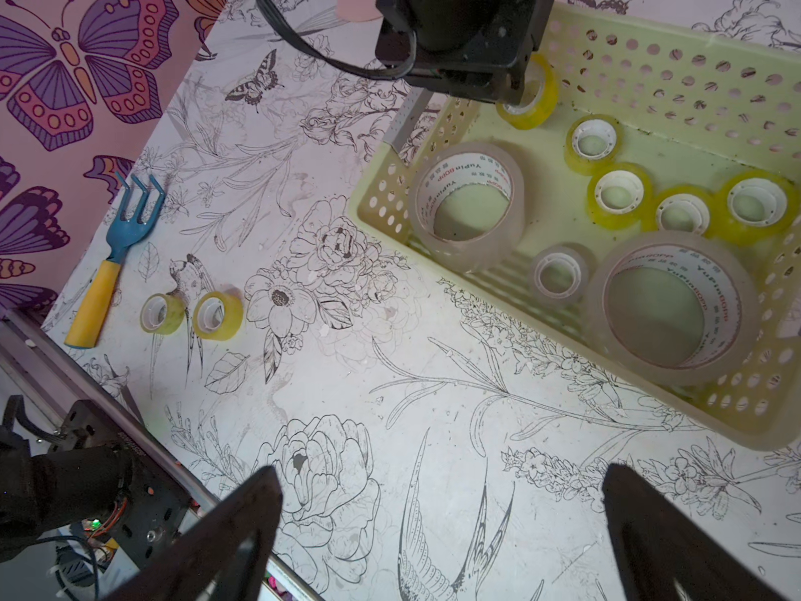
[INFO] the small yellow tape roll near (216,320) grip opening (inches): 2.1
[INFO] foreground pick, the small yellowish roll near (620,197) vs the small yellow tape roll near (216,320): small yellowish roll
